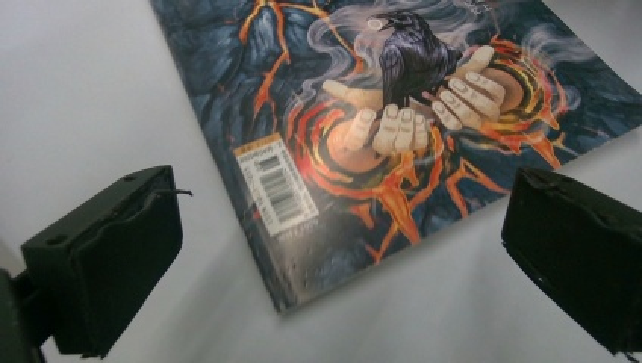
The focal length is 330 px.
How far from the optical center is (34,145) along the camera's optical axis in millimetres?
141

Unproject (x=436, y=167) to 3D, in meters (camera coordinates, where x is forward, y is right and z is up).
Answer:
(0.134, 0.047, 0.006)

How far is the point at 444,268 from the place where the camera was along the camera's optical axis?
0.125 meters

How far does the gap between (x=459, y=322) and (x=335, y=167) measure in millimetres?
74

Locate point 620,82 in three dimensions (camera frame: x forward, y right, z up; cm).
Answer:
(15.3, 14.0, 4.7)

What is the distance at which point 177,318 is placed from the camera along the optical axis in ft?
0.379

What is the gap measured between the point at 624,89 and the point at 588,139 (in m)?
0.036

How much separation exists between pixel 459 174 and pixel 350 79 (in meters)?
0.063

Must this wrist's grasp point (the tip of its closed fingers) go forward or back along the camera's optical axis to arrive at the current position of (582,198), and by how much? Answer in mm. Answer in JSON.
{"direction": "back", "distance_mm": 41}

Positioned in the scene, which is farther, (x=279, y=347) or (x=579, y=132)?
(x=579, y=132)

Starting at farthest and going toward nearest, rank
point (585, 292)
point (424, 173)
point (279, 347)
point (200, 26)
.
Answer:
point (200, 26), point (424, 173), point (279, 347), point (585, 292)

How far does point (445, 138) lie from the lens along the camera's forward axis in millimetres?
139

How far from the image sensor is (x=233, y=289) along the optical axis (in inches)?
4.72

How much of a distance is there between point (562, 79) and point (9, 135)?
0.823ft

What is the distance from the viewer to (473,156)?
13.7 centimetres

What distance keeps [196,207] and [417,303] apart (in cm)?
9.3

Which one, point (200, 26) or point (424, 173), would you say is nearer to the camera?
point (424, 173)

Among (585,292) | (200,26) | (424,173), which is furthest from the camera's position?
(200,26)

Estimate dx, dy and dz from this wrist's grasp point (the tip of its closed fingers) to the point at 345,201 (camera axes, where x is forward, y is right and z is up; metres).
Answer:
(0.021, 0.005, -0.012)

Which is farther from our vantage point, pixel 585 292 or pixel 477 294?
pixel 477 294

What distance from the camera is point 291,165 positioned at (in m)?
0.133

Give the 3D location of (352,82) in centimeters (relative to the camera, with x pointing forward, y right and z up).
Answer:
(14.9, 1.4, 4.5)

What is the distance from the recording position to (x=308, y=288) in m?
0.117

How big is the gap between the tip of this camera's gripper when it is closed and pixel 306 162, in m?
0.028

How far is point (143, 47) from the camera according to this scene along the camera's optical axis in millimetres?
164

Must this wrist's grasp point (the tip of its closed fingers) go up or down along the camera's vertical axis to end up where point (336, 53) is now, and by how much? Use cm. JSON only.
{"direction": "up", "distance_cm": 5.6}
